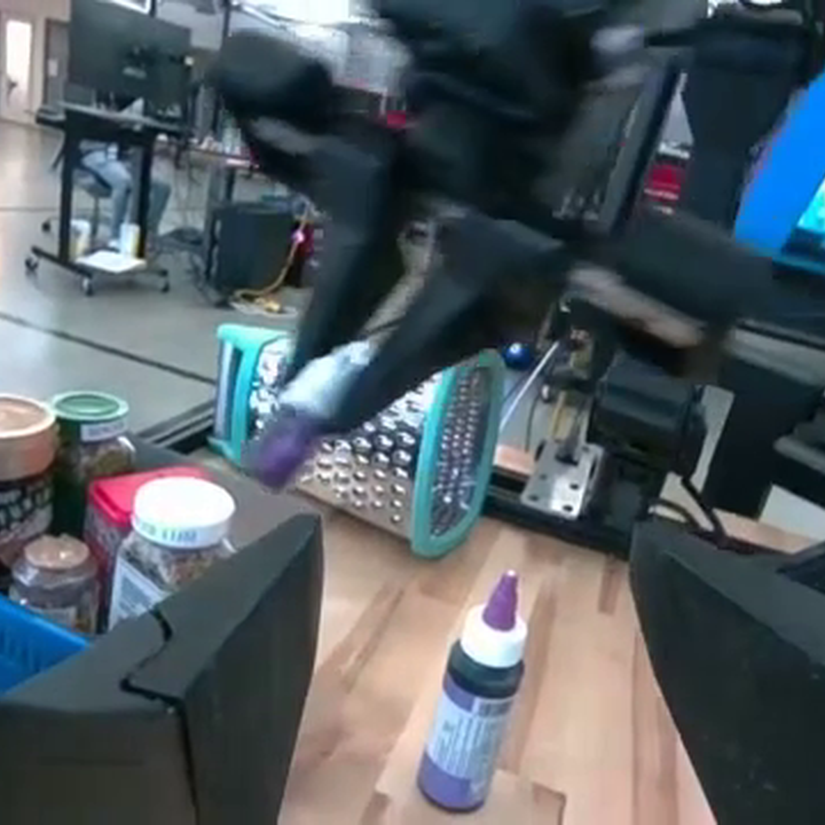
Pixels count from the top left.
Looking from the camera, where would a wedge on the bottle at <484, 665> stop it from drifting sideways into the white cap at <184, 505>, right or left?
left
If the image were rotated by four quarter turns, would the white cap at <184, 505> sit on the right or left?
left
